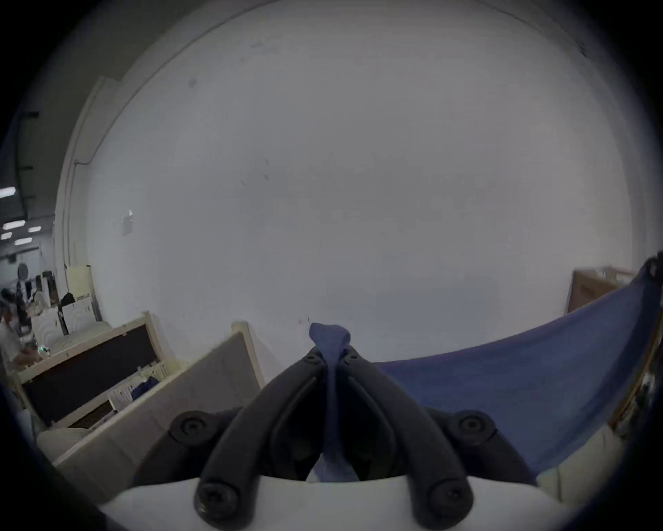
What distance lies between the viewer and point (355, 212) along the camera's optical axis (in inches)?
23.20

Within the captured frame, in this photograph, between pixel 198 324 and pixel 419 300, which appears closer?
pixel 419 300

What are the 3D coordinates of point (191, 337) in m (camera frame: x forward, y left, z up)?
(0.868, 0.782, -0.396)

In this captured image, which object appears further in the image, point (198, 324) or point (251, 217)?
point (198, 324)

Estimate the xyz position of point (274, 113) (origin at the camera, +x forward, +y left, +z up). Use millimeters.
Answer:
(583, 221, 588)

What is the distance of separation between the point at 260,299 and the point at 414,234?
0.591m

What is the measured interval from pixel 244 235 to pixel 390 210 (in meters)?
0.522

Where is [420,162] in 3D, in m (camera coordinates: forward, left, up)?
(0.516, -0.275, 0.322)

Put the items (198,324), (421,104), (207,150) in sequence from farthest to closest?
(198,324) > (207,150) > (421,104)

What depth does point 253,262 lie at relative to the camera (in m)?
0.694

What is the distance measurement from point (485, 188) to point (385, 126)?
38.6 centimetres

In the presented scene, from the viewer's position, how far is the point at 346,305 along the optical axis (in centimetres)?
64.8

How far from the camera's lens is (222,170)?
0.664 m

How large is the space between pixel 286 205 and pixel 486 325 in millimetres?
838

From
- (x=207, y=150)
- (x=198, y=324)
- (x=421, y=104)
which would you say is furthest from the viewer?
(x=198, y=324)

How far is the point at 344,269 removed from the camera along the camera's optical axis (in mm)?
628

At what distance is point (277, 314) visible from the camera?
710 mm

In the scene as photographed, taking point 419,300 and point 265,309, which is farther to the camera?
point 265,309

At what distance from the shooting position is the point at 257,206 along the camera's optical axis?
2.156 ft

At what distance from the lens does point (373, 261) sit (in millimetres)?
604

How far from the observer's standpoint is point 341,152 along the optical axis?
56.4 centimetres

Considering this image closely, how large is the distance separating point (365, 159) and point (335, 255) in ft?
1.057

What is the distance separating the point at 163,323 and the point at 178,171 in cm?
91.9
